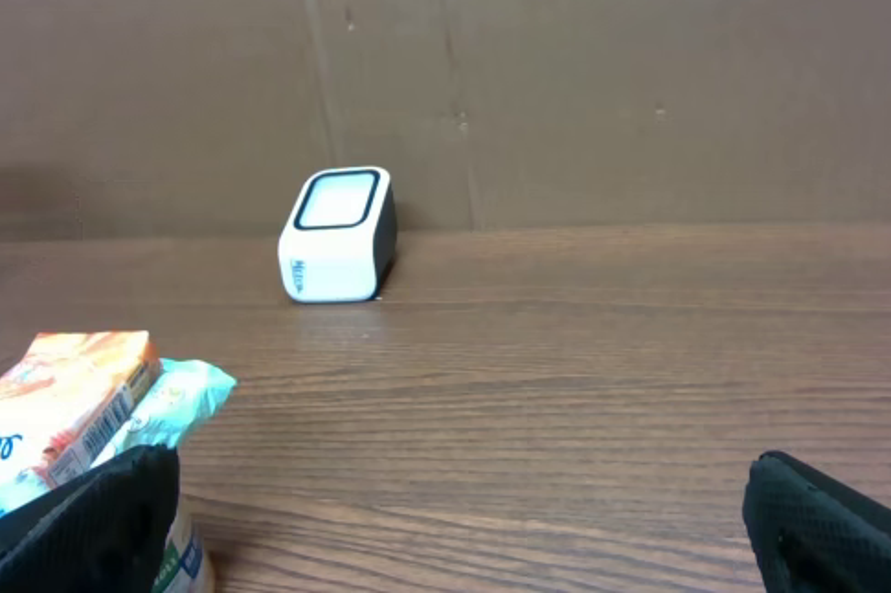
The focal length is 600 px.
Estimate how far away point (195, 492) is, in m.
0.351
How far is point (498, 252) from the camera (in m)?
0.594
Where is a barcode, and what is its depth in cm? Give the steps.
Pixel: (98, 434)
Endpoints: (86, 451), (126, 400)
Size in the image = √((126 − 86)² + (451 − 400)²) = 65 px
Physical size ≈ 2.3 cm
Depth = focal length × physical size ÷ size in the image = 600 × 2.3 ÷ 65 = 21.2 cm
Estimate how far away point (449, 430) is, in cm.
37.2
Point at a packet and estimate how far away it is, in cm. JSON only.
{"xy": [21, 443], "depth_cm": 20.7}
